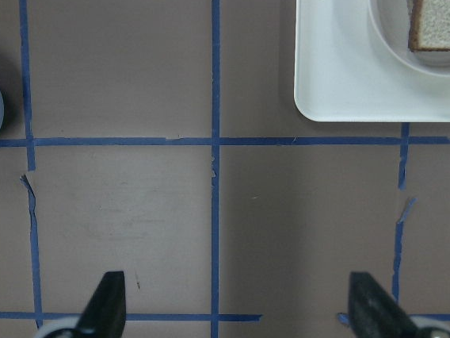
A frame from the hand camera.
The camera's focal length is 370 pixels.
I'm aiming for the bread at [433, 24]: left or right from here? right
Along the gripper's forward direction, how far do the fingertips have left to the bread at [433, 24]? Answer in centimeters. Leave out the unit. 28.3
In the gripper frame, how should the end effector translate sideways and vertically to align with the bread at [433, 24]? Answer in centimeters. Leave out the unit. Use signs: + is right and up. [24.7, 16.9]
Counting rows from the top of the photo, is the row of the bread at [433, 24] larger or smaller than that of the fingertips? smaller
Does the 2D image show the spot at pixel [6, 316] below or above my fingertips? below
